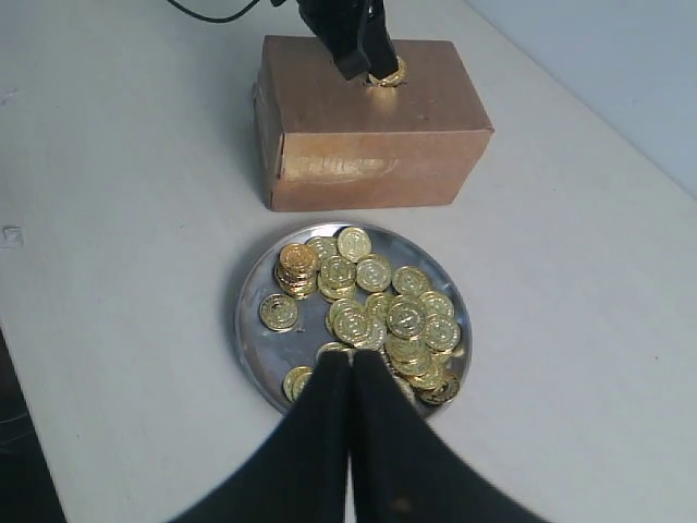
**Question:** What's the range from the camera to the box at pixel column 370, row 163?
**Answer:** Looks like 481 mm.

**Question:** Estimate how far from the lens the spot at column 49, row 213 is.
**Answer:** 474 mm.

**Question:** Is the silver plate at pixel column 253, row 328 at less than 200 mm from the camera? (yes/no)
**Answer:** No

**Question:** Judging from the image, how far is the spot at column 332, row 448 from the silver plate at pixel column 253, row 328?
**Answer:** Around 372 mm.

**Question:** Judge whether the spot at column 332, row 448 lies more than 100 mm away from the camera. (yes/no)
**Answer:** No

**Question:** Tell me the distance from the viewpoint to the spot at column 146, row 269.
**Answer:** That's 459 mm.

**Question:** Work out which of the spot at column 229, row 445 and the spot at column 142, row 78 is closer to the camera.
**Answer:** the spot at column 229, row 445

